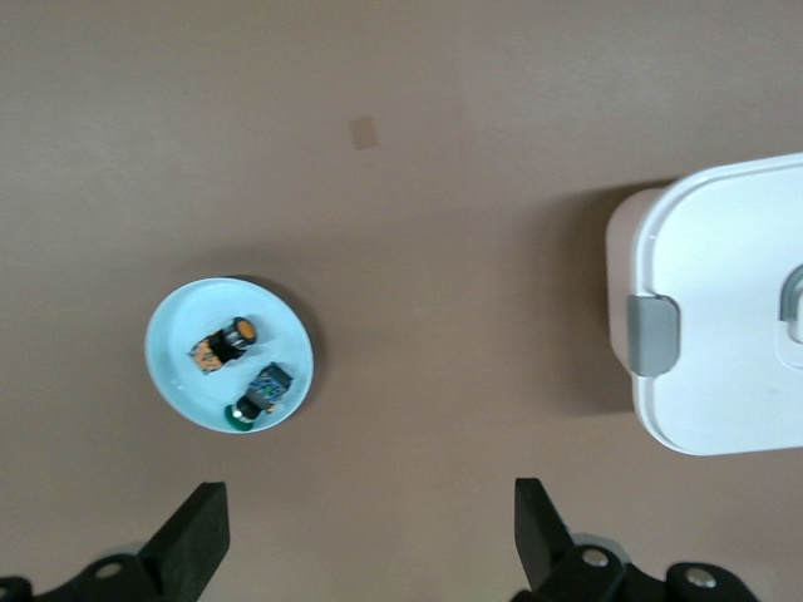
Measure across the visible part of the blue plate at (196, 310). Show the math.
Actual size ≈ 19.0 cm
Opposite edges: (146, 356), (313, 356)
Size in the image = 313 - 146 = 167 px
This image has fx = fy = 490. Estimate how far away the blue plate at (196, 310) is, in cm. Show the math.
Depth = focal length × actual size / size in the image = 490 × 19.0 / 167 = 55.7 cm
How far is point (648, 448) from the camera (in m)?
0.574
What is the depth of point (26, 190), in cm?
51.2
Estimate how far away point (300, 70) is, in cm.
47.2
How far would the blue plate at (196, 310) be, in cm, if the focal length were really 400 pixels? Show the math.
Depth = focal length × actual size / size in the image = 400 × 19.0 / 167 = 45.5 cm
